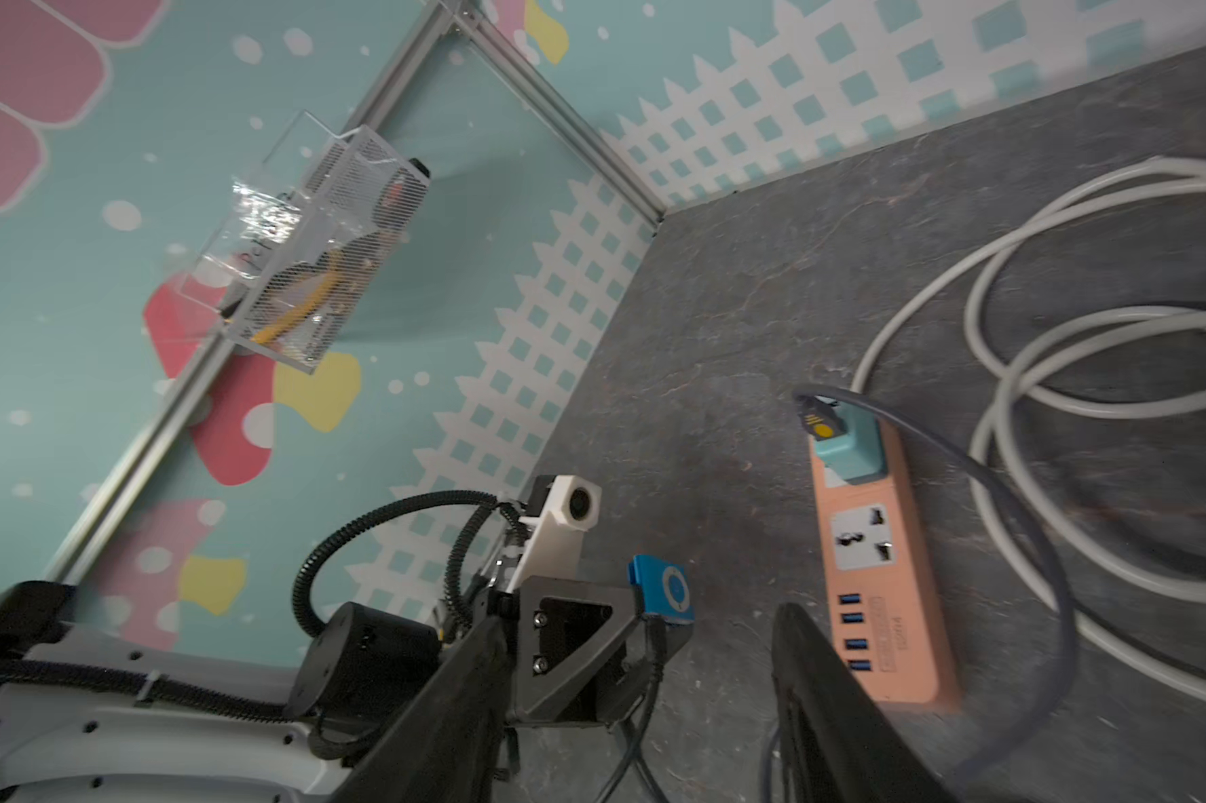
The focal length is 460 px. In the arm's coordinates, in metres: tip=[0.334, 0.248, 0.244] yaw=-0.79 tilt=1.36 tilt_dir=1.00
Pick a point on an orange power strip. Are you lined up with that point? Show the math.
Orange power strip: pixel (882, 600)
Going straight down, the gripper lands at: (1001, 794)
Error right in the picture ≈ -0.010 m
Error up in the picture ≈ 0.074 m
Picture right, in the arm's axes = (cos(yaw), sin(yaw)) = (cos(-0.79), sin(-0.79)) = (0.704, -0.710)
Picture up, in the arm's axes = (-sin(yaw), cos(yaw)) = (0.710, 0.704)
Move = error right * picture right + error up * picture up = -0.010 * (0.704, -0.710) + 0.074 * (0.710, 0.704) = (0.045, 0.059) m
Target = tip + move = (0.334, 0.248) + (0.045, 0.059) = (0.379, 0.307) m
Distance to move = sqrt(0.045^2 + 0.059^2) = 0.074 m
Lined up (within 0.02 m)? 0.074 >= 0.02, so no
